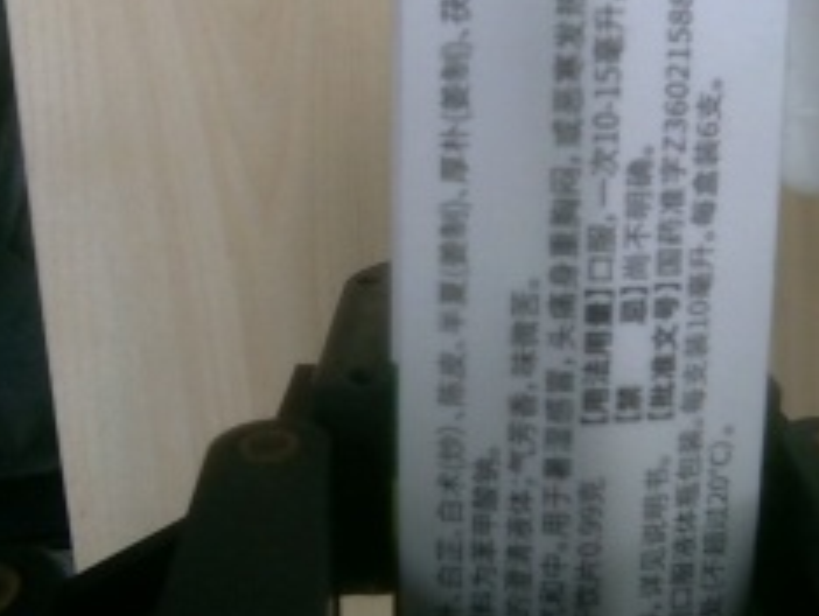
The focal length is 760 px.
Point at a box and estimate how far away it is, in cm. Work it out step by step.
Position in the image: (593, 271)
Edge pixels: (393, 267), (771, 271)
Size in the image = sqrt((771 - 393)**2 + (271 - 267)**2) = 378 px
Physical size ~ 3.2 cm
Distance = focal length * physical size / size in the image = 760 * 3.2 / 378 = 6.4 cm
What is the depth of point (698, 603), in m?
0.070
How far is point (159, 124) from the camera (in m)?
0.199
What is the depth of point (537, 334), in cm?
6.3
